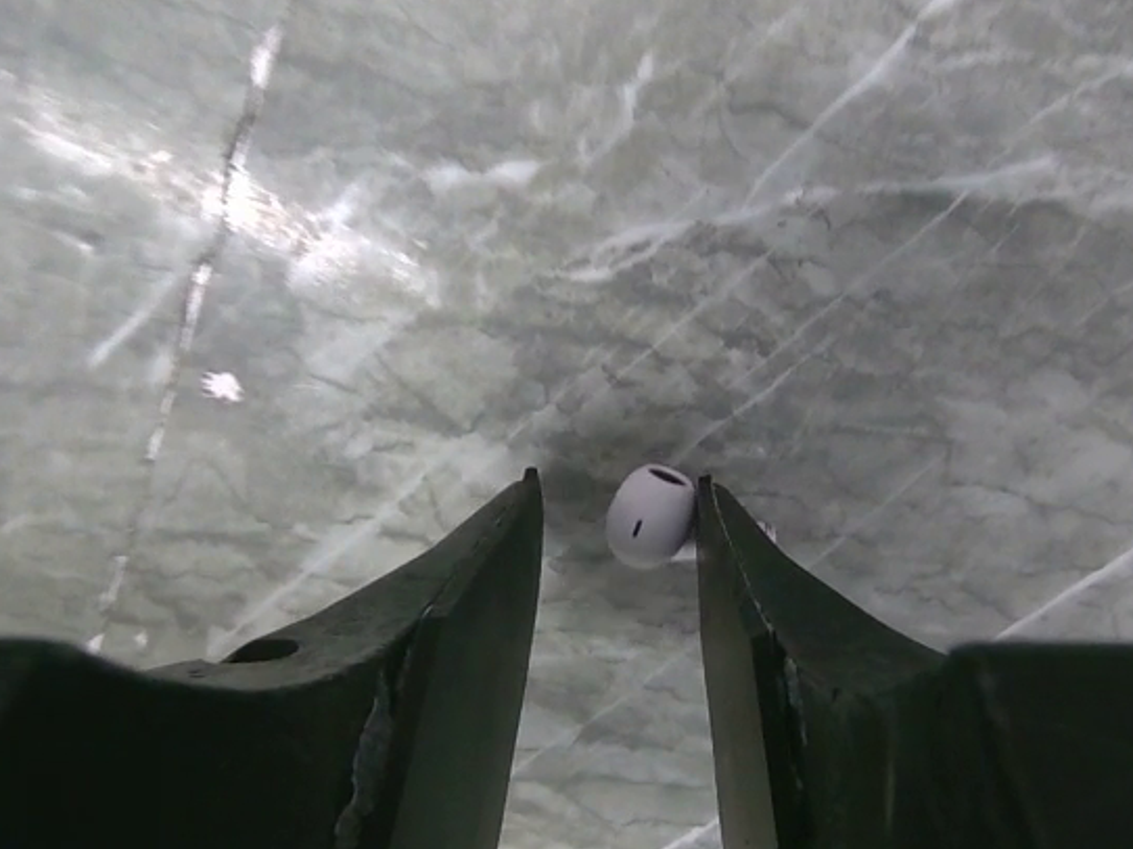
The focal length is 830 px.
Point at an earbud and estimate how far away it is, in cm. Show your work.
Position in the image: (651, 515)
Edge pixels: (644, 566), (656, 464)
Span in the image = √((656 - 644)² + (566 - 464)²) = 103 px
Actual span ≈ 1.9 cm
Distance = focal length · actual span / span in the image = 830 · 1.9 / 103 = 15.3 cm
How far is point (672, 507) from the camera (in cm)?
14.9
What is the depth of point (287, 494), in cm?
15.4
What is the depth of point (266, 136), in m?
0.130
